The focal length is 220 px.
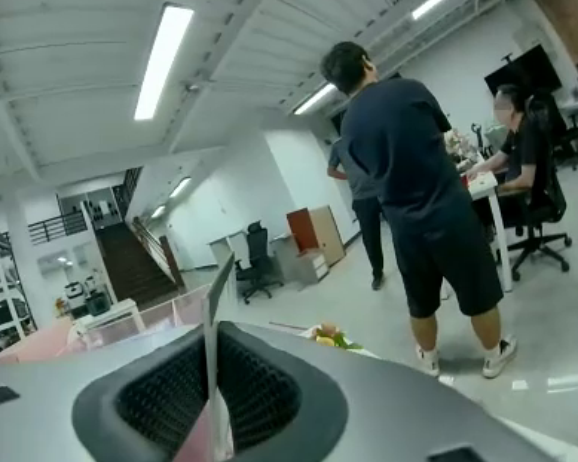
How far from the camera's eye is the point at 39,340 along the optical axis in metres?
0.203

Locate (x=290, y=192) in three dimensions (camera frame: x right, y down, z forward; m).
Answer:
(0.034, -0.594, 3.503)

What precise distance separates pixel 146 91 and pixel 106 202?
5.094m

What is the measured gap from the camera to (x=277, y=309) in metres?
2.784

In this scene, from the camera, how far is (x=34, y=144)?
52.76 inches

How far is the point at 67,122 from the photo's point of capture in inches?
56.68

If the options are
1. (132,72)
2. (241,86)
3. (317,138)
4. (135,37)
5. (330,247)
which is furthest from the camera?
(317,138)

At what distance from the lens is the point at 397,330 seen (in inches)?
70.71

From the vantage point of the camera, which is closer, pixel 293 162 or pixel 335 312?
pixel 335 312

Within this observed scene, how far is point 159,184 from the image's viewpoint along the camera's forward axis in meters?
4.482

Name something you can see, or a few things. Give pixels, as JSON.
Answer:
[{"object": "notebook", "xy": [214, 315]}]

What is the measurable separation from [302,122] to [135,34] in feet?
11.326

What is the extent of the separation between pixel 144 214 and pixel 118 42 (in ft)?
15.377

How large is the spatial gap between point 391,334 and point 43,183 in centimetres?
420.4

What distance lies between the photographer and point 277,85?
3.074 metres

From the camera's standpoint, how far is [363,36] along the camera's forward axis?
257.1 centimetres

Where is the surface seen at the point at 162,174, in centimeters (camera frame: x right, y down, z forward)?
(-273.7, -125.2, 429.3)

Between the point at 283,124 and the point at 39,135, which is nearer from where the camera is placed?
the point at 39,135
